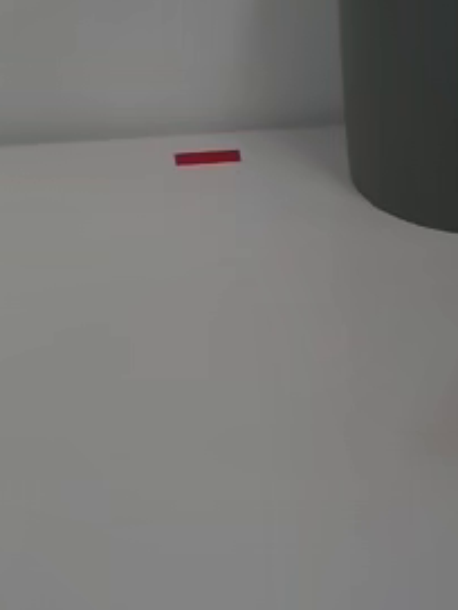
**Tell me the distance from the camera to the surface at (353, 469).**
Roughly 14.7 inches

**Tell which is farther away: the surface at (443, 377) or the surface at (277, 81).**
The surface at (277, 81)

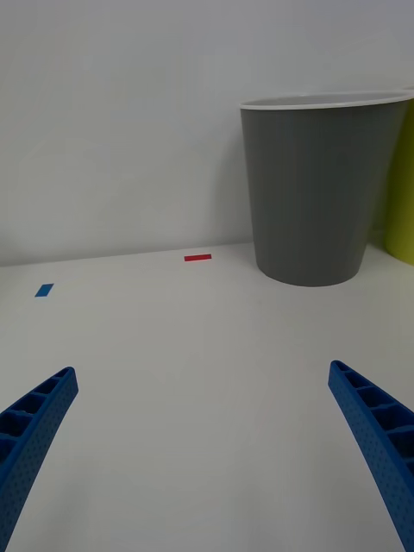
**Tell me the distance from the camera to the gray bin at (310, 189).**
Roughly 15.5 inches

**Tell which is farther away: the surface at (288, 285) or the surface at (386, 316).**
The surface at (288, 285)

